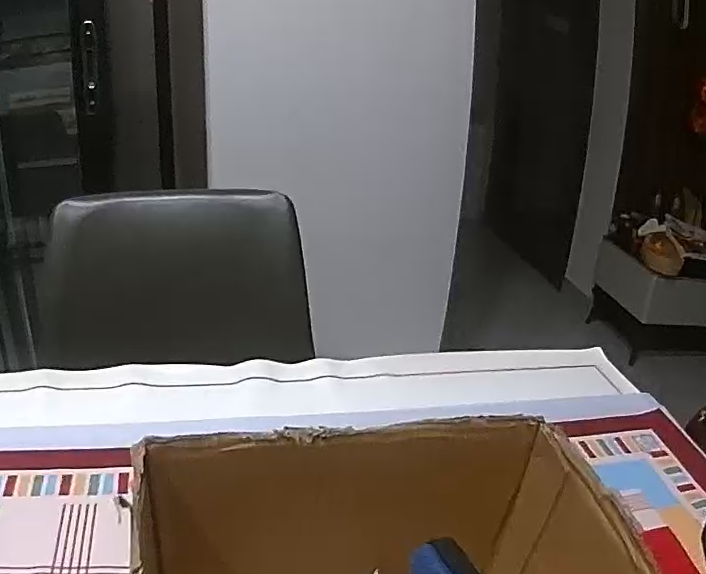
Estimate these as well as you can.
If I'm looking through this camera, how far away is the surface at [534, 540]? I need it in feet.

1.1

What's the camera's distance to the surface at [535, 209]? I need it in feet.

10.5

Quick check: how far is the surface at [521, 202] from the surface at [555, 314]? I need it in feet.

2.9

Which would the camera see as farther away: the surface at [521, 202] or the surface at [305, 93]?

surface at [521, 202]

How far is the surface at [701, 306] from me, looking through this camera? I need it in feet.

7.3

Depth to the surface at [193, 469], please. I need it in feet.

1.0

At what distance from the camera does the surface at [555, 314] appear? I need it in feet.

8.7

